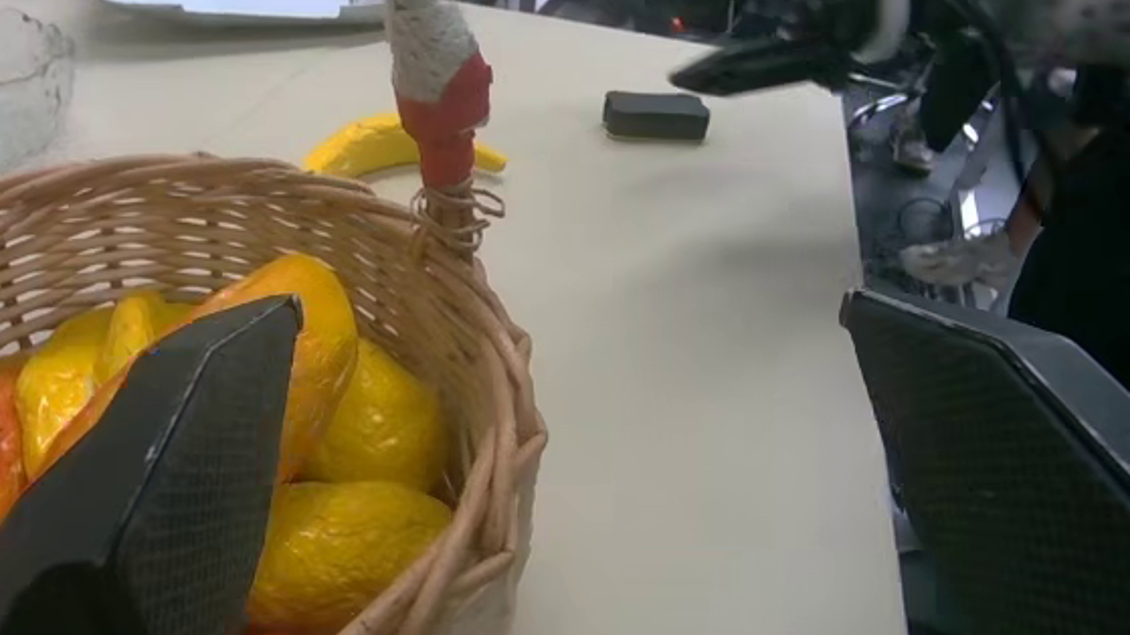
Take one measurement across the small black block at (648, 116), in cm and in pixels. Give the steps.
Actual span ~ 6.8 cm
Endpoints: (602, 114), (707, 120)
Apparent span = sqrt((707 - 602)**2 + (120 - 114)**2) = 105 px
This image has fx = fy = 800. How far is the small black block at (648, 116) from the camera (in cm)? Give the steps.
Distance from the camera = focal length * actual span / apparent span = 800 * 6.8 / 105 = 51.8 cm
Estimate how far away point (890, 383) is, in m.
0.091
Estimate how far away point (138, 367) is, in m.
0.075
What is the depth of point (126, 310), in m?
0.250
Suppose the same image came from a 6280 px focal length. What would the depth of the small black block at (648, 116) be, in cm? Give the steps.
Distance from the camera = focal length * actual span / apparent span = 6280 * 6.8 / 105 = 406.7 cm
